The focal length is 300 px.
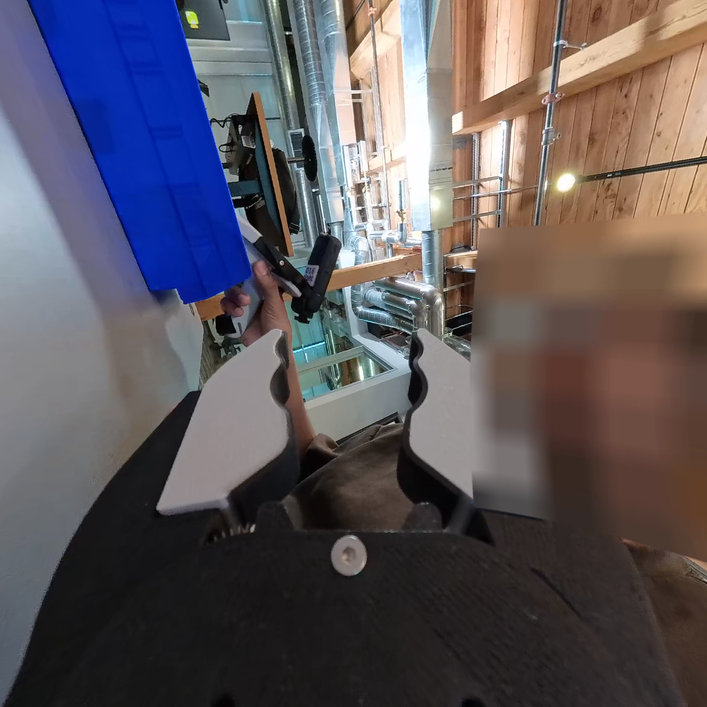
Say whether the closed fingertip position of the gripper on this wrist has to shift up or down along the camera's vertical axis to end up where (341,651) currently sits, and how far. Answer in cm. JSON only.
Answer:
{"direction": "down", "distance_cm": 5.0}

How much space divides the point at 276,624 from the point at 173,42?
39.6 cm

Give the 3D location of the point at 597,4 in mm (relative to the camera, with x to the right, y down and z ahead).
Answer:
(1578, -2263, 1922)

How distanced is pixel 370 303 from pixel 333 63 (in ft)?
10.389

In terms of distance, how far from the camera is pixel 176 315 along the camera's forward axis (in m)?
0.397

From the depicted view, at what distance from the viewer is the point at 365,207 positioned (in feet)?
15.074

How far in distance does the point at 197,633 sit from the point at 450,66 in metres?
3.294

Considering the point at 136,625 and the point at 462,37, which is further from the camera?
the point at 462,37

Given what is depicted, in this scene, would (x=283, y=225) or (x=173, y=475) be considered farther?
(x=283, y=225)

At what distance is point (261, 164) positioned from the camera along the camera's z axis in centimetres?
154.3

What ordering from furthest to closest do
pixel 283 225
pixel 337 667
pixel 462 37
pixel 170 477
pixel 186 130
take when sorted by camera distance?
pixel 462 37 → pixel 283 225 → pixel 186 130 → pixel 170 477 → pixel 337 667

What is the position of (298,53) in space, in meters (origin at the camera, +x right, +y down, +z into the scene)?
(-0.831, -4.494, 4.450)

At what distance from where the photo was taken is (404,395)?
3705 mm

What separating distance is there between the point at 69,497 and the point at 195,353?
363 millimetres

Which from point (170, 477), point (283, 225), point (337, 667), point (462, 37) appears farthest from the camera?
point (462, 37)

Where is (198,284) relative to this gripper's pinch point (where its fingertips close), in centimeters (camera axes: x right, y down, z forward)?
(-16.2, -6.3, 16.9)

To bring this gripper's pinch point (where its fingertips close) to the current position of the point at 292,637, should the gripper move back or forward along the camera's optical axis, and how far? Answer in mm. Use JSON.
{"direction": "back", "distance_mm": 103}

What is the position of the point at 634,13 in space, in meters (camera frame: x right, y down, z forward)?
(1.688, -2.044, 1.783)

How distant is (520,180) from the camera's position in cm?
272.1

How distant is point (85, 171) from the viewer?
9.07 inches

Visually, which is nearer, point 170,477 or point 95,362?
point 170,477

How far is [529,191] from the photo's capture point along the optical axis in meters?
2.679

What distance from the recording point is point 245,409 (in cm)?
8.4

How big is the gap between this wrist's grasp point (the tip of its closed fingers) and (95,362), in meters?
0.135

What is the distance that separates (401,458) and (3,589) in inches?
4.24

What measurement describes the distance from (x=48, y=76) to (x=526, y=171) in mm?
3323

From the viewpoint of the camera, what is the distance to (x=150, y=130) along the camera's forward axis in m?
0.266
